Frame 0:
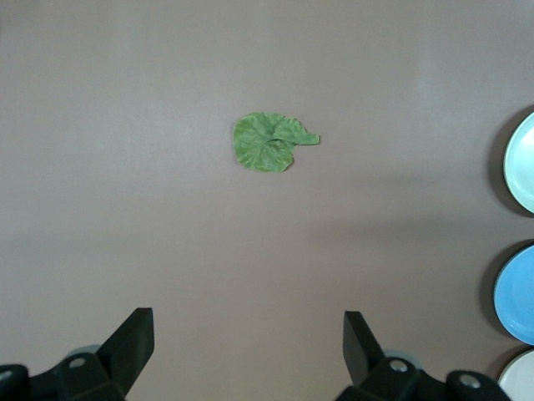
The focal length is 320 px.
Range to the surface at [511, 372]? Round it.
approx. 59 cm

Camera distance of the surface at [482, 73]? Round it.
approx. 53 cm

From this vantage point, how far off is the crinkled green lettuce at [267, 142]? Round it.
approx. 57 cm

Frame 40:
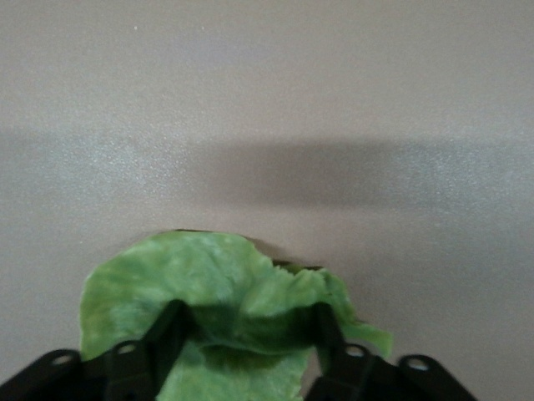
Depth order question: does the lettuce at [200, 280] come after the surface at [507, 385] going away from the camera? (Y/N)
N

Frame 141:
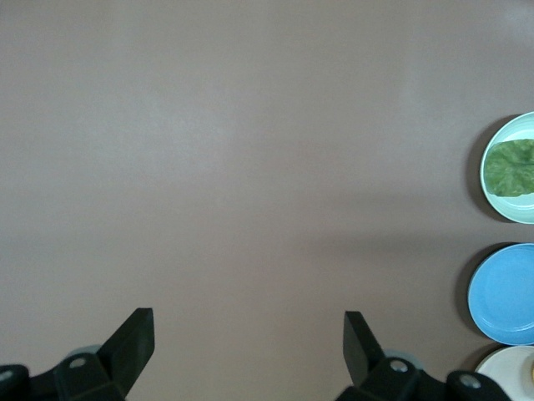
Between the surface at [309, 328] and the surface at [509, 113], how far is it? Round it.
approx. 54 cm

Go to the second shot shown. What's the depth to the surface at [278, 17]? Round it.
approx. 14 cm

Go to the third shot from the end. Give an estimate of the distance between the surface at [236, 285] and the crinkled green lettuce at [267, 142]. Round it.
approx. 27 cm

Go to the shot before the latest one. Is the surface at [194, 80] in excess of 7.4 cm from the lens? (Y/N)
Y

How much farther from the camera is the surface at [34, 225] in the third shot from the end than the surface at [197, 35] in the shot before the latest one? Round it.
48 cm

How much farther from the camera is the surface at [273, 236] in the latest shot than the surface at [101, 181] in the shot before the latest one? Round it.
47 cm

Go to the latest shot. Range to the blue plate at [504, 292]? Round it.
approx. 61 cm

